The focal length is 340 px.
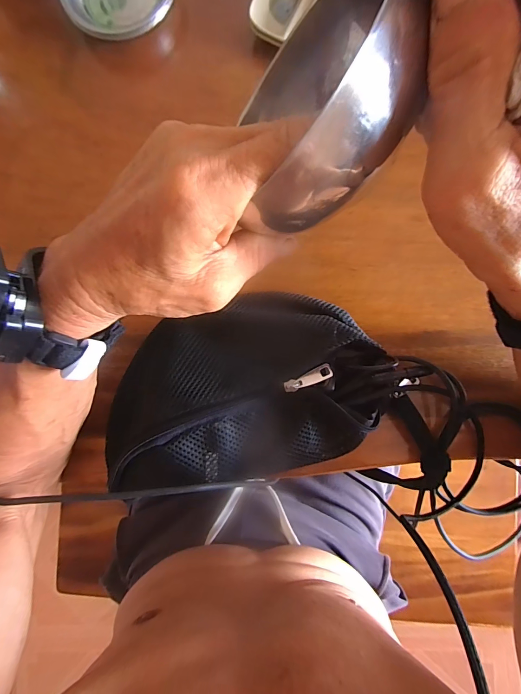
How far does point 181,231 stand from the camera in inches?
5.61

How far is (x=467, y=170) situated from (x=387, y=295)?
21.8 cm

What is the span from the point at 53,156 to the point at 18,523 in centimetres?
34.8

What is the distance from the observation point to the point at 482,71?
0.362 ft

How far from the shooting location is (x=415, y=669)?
22.8cm

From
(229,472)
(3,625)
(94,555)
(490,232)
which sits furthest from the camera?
(94,555)

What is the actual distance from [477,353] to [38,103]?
1.683ft

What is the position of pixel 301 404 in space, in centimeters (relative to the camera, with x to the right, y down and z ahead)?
(3.4, 4.9, 28.8)

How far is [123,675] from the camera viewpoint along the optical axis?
0.20 m

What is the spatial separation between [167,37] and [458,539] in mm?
814

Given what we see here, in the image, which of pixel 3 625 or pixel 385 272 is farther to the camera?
pixel 385 272

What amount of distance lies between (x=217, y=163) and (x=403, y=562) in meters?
0.66

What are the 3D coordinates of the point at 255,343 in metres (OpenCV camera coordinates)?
(-0.005, -0.003, 0.302)

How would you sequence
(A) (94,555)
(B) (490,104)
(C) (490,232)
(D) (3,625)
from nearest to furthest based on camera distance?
(B) (490,104) → (C) (490,232) → (D) (3,625) → (A) (94,555)

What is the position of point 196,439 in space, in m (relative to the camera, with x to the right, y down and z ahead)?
(-0.053, 0.076, 0.281)

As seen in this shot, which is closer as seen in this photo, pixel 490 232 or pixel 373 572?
pixel 490 232

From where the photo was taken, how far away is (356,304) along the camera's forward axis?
1.092 ft

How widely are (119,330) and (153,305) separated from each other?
0.05m

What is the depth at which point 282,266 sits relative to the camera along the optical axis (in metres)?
0.34

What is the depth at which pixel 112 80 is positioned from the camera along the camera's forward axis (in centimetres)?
35.7

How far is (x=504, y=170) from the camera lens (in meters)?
0.12

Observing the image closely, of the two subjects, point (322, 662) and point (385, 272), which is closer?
point (322, 662)

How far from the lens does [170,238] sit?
145 mm
